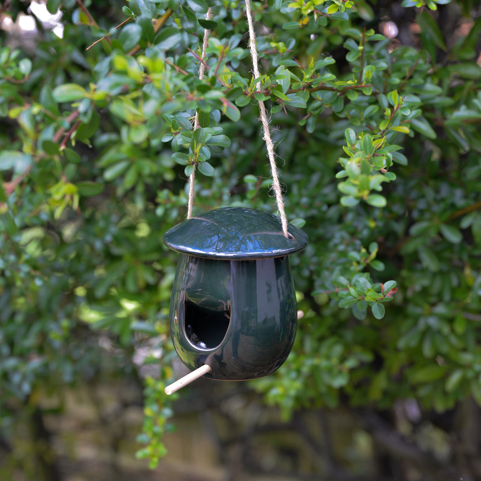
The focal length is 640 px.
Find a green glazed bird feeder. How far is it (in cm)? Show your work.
Location: (234, 292)
Edge pixels: (233, 379), (234, 207)
Apparent size = √((234 - 233)² + (379 - 207)²) = 172 px
Physical size ≈ 17.1 cm
Distance from the camera = focal length × physical size / apparent size = 640 × 17.1 / 172 = 63.6 cm
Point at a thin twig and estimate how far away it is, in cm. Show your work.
Location: (109, 33)
Edge pixels: (85, 49), (133, 17)
Apparent size = √((133 - 85)² + (49 - 17)²) = 58 px
Physical size ≈ 5.6 cm
Distance from the camera = focal length × physical size / apparent size = 640 × 5.6 / 58 = 61.8 cm
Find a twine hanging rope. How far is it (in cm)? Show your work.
Location: (195, 119)
Edge pixels: (188, 217), (208, 8)
Apparent size = √((208 - 188)² + (217 - 8)²) = 210 px
Physical size ≈ 20.4 cm
Distance from the camera = focal length × physical size / apparent size = 640 × 20.4 / 210 = 62.2 cm
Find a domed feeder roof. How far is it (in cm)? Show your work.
Location: (234, 234)
Edge pixels: (165, 234), (306, 236)
Apparent size = √((306 - 165)² + (236 - 234)²) = 141 px
Physical size ≈ 13.5 cm
Distance from the camera = focal length × physical size / apparent size = 640 × 13.5 / 141 = 61.3 cm
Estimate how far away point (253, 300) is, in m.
0.633
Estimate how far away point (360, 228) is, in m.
0.841
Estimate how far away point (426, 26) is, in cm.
81.9
